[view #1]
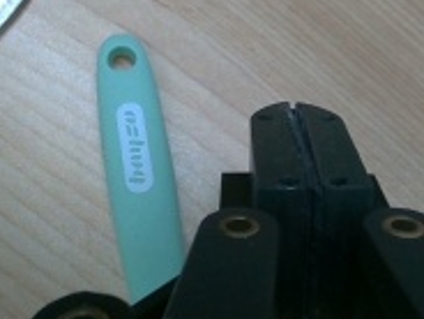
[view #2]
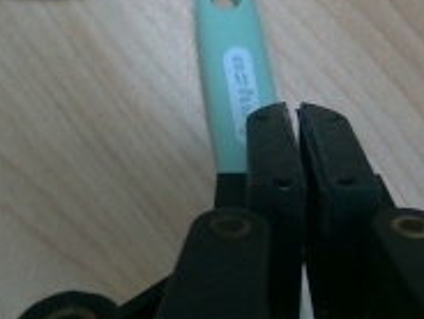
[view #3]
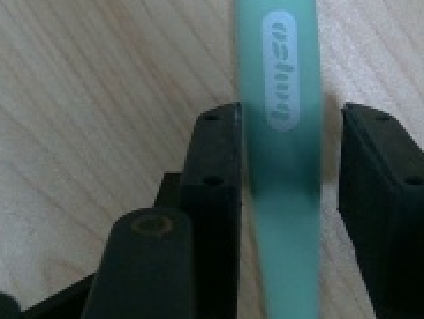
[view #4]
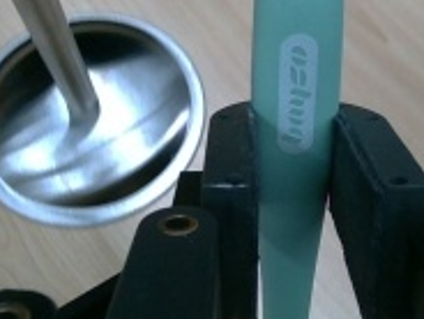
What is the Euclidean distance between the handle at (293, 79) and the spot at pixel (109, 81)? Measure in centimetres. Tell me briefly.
I'd say 25.5 cm.

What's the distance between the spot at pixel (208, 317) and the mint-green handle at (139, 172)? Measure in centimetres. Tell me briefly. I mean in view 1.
~8.1 cm

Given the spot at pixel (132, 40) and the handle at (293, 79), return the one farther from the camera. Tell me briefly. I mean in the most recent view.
The spot at pixel (132, 40) is the more distant one.

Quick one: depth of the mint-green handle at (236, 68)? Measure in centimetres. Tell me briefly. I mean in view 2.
Roughly 12.6 cm from the viewpoint.

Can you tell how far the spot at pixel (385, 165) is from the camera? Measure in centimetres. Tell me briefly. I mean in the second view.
That's 13.4 cm.

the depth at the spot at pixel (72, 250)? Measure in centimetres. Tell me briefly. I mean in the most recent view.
About 29.5 cm from the camera.

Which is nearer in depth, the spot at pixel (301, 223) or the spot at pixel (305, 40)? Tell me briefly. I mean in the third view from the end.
The nearer one is the spot at pixel (301, 223).

